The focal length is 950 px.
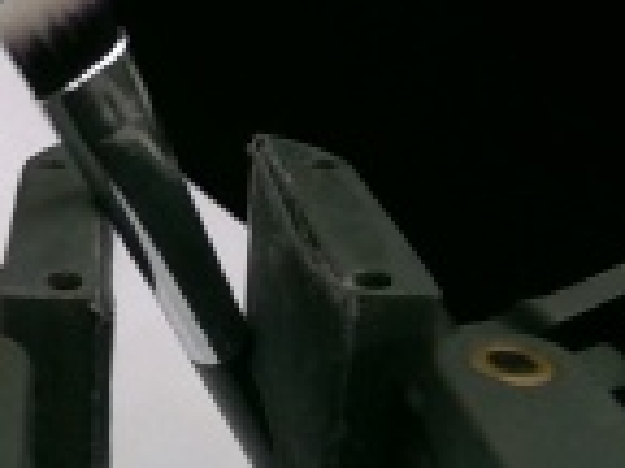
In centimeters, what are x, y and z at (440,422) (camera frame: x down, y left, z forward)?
(1.4, -0.9, 7.5)

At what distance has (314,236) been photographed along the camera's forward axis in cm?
9.0

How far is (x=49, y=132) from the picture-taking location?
19.17 inches

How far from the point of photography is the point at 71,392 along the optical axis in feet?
0.258

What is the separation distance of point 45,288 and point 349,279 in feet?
0.083

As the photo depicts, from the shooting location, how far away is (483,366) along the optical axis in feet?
0.251

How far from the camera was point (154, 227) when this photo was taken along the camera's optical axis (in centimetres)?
9.3

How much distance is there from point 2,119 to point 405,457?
16.63 inches

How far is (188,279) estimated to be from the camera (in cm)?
9.8

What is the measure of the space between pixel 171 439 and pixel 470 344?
0.931 feet

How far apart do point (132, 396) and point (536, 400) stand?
29.6 cm

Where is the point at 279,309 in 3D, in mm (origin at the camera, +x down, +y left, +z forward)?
(8, 4, 97)

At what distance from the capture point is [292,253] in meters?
0.093

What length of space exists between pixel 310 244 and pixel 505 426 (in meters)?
0.027

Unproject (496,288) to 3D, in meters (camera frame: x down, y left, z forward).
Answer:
(0.061, -0.207, 1.206)

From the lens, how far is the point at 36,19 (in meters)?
0.080

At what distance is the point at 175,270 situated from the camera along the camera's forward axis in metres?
0.096
